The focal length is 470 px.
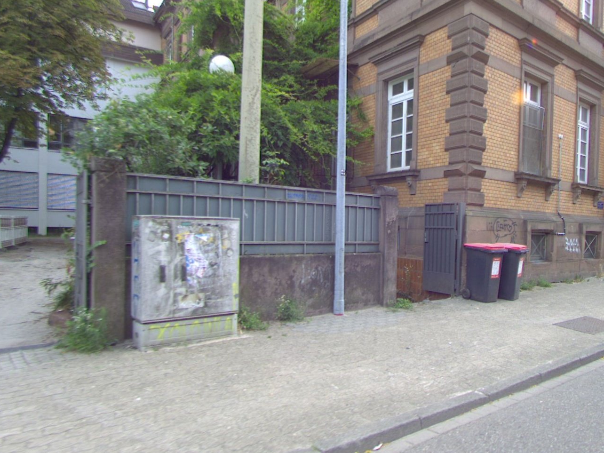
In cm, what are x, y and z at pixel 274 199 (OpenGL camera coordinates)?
(-37, 36, -658)

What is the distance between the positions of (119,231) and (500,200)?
8.05 meters

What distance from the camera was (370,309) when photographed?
741cm

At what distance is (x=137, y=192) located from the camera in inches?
217

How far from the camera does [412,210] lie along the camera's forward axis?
421 inches

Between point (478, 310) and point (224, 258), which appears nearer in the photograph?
point (224, 258)

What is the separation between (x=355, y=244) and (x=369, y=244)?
32 cm

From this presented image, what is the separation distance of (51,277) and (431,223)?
272 inches

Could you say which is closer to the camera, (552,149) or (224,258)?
(224,258)

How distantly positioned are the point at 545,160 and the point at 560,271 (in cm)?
275

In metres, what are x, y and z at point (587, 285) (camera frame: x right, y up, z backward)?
(6.93, -1.37, -10.75)

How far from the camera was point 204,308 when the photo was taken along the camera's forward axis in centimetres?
540

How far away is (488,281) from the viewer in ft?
27.7

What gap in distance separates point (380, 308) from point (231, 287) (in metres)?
2.87

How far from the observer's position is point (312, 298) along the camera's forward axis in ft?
22.4

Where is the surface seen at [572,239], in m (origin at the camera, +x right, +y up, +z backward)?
(6.99, -0.31, -11.52)

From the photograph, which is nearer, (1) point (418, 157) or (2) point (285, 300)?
(2) point (285, 300)

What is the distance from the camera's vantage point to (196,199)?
5940 millimetres

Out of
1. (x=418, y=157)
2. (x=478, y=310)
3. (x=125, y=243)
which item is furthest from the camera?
(x=418, y=157)

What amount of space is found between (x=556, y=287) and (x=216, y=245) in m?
8.39

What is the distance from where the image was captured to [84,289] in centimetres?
522

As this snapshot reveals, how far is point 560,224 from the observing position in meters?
11.4

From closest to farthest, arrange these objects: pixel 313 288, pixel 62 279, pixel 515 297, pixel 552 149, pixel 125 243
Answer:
pixel 125 243 < pixel 62 279 < pixel 313 288 < pixel 515 297 < pixel 552 149
